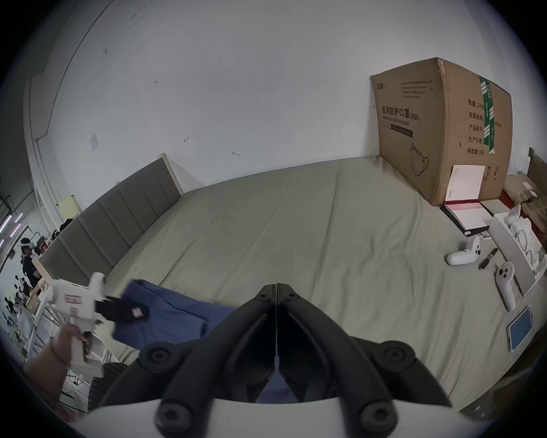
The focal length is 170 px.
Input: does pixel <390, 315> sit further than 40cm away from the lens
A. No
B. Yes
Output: A
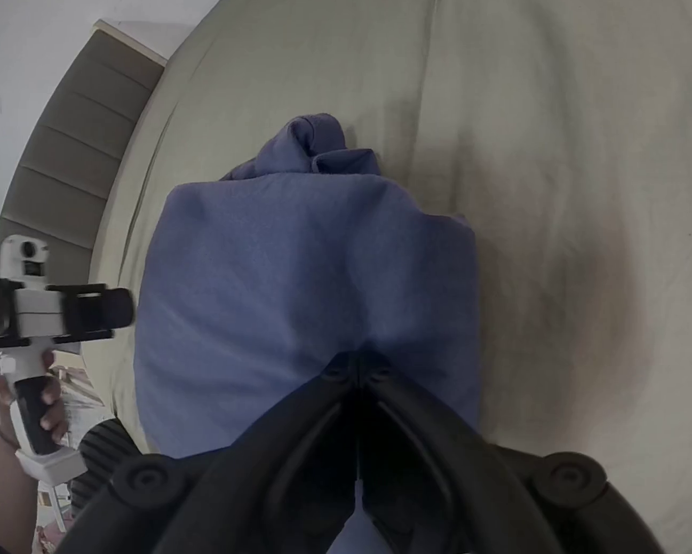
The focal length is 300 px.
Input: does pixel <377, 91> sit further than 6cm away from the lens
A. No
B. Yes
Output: B
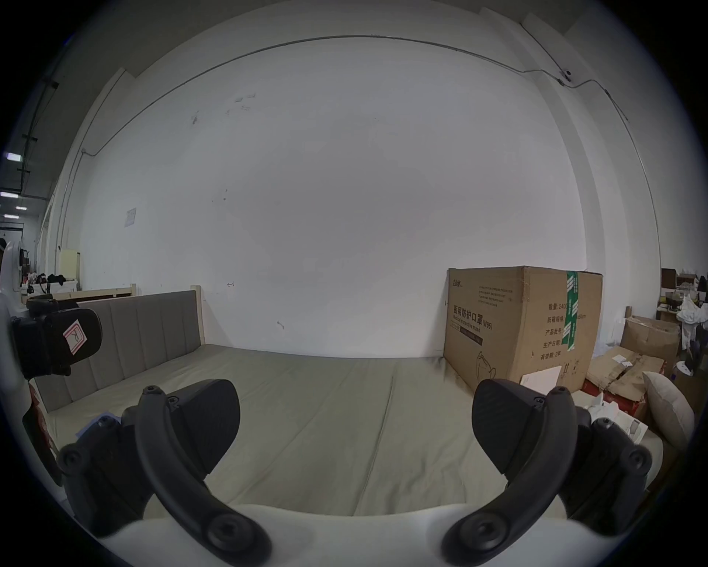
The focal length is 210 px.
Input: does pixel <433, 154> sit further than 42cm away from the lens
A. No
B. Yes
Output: B
